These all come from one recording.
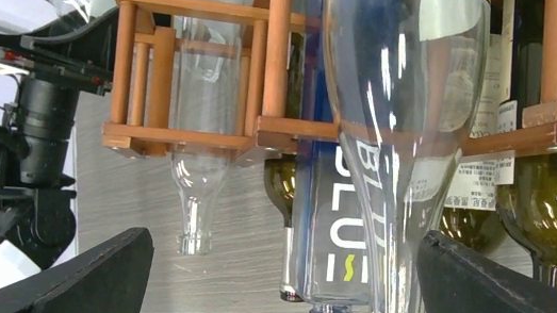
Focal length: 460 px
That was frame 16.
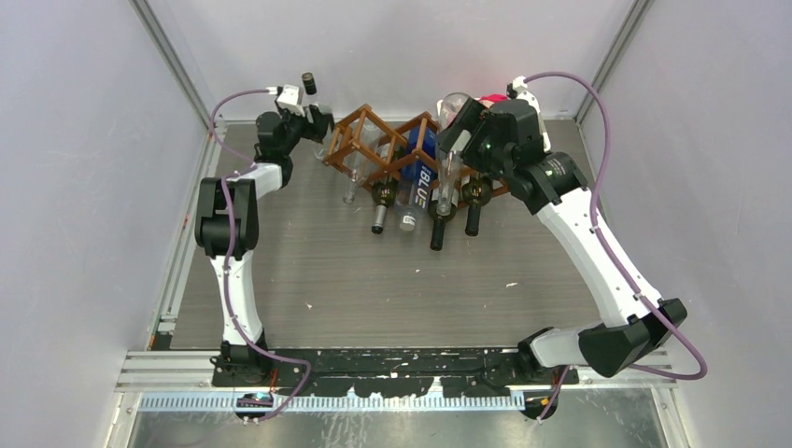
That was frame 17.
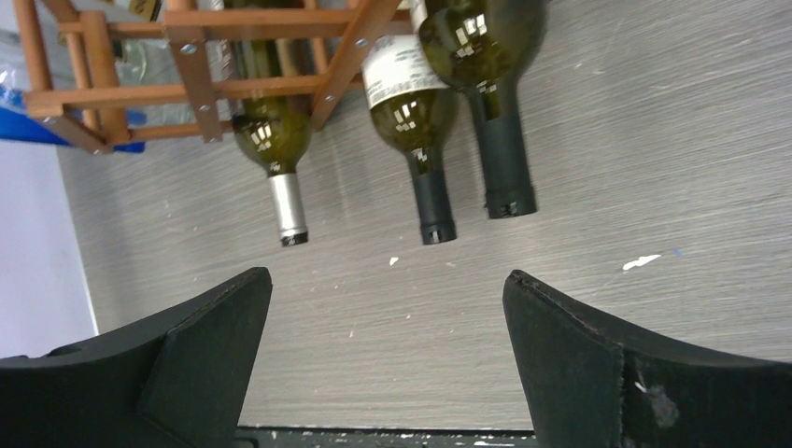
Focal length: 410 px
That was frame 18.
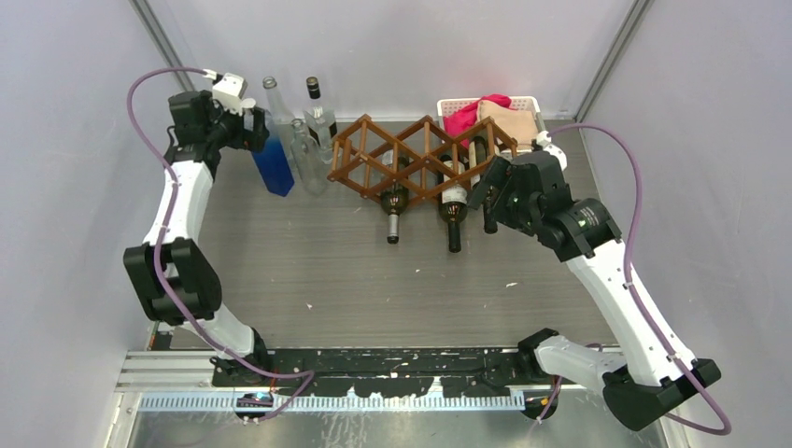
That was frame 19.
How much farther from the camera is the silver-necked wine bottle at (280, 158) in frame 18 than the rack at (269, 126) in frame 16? 0.121 meters.
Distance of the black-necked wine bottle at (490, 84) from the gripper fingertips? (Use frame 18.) 0.137 meters.
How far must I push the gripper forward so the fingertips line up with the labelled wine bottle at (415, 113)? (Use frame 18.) 0.179 meters.
